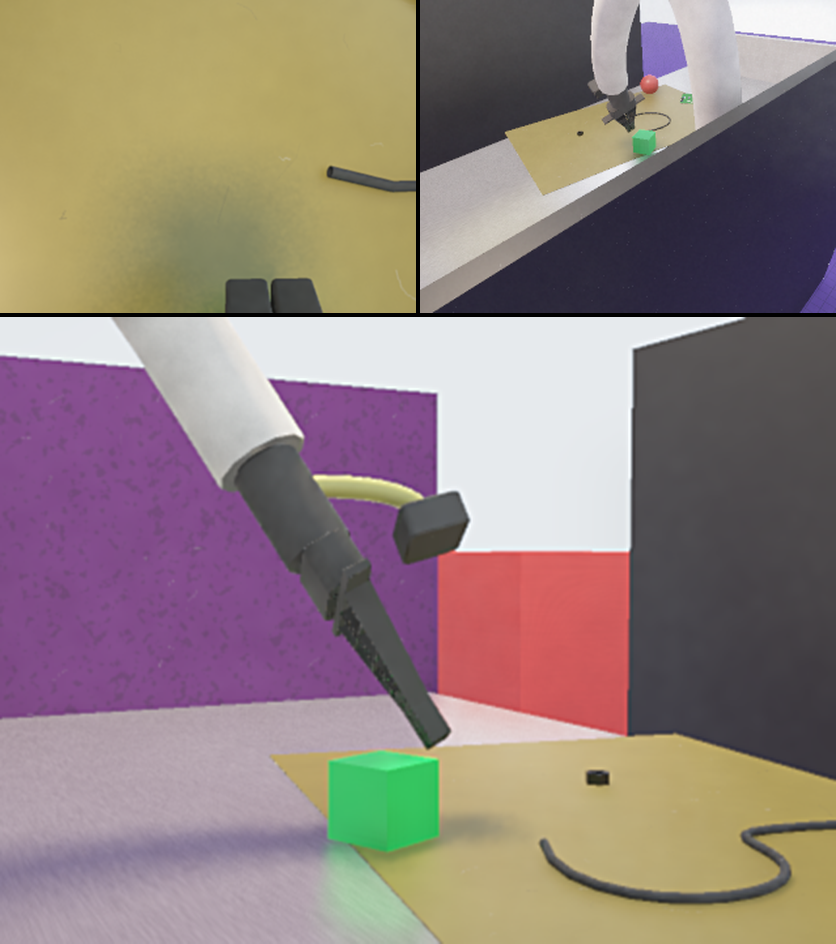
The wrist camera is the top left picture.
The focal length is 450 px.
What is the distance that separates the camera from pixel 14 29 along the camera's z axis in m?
0.168

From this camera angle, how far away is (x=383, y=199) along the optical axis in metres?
0.205

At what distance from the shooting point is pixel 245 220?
18.1 centimetres

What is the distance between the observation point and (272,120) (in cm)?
19.5

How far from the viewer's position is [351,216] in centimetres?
19.7

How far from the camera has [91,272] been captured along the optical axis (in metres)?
0.158

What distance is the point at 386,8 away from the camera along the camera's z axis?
0.773ft

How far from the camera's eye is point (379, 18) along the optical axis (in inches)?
9.13
